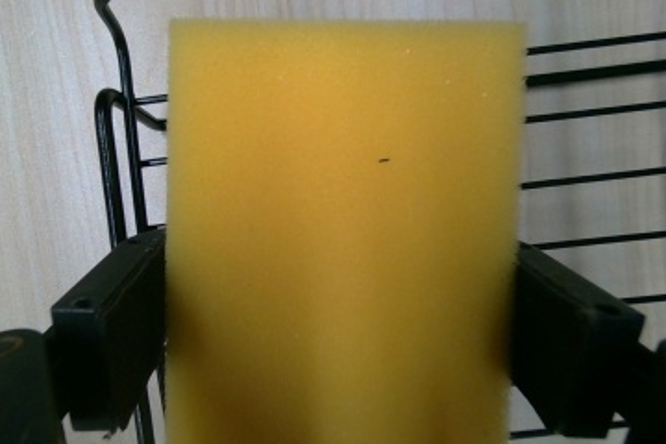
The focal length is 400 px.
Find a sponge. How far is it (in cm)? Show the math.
Pixel: (343, 230)
Endpoints: (167, 231), (515, 234)
Size in the image = √((515 - 167)² + (234 - 231)²) = 348 px
Real size ≈ 5.9 cm
Distance = focal length · real size / size in the image = 400 · 5.9 / 348 = 6.8 cm
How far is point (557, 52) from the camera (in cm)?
14.1
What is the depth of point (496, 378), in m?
0.068
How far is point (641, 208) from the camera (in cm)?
14.3
